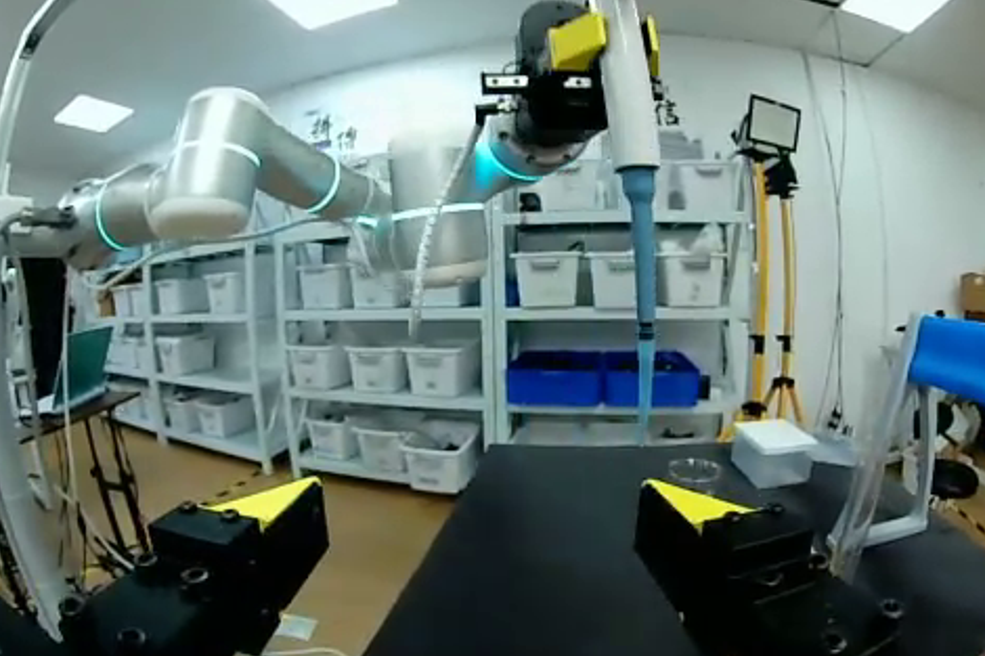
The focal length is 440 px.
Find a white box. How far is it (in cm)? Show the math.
Location: (548, 275)
Opposite edges: (518, 279), (577, 279)
Size in the image = 577 - 518 = 59 px
Actual size ≈ 24.8 cm
Distance = focal length × actual size / size in the image = 440 × 24.8 / 59 = 184.9 cm
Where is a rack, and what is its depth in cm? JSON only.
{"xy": [258, 443], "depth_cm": 249.8}
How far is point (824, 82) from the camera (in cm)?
188.7
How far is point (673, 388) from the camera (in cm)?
175.2
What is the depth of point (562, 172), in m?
1.816
